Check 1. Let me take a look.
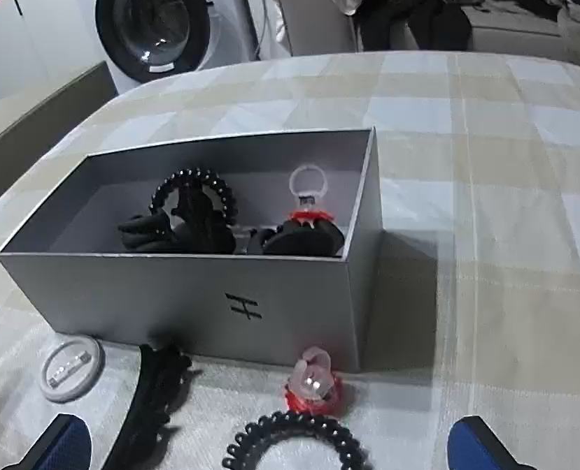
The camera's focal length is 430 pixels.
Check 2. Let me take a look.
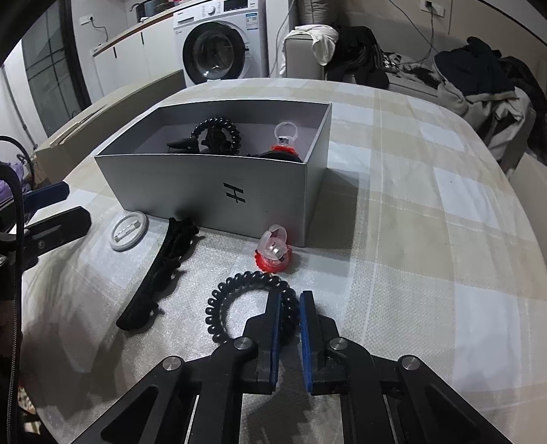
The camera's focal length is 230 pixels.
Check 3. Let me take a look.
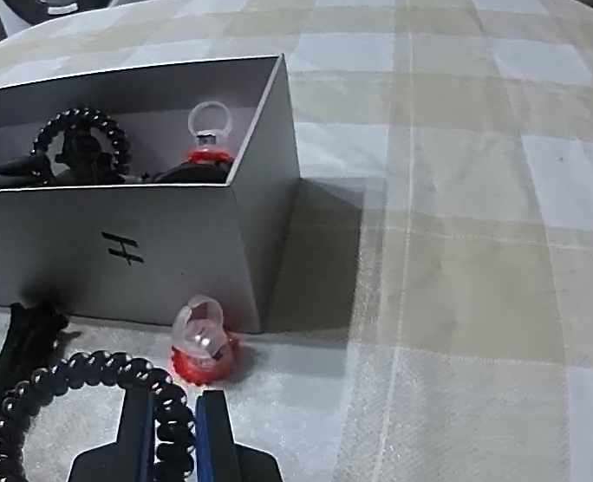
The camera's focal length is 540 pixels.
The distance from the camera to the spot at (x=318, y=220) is 232 millimetres.
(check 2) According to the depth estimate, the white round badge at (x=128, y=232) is 174 millimetres from the camera.
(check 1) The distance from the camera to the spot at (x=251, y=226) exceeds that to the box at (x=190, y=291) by 93 millimetres.
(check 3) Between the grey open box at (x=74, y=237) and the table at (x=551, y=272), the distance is 181 millimetres.
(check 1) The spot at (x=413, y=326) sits 186 millimetres from the camera.
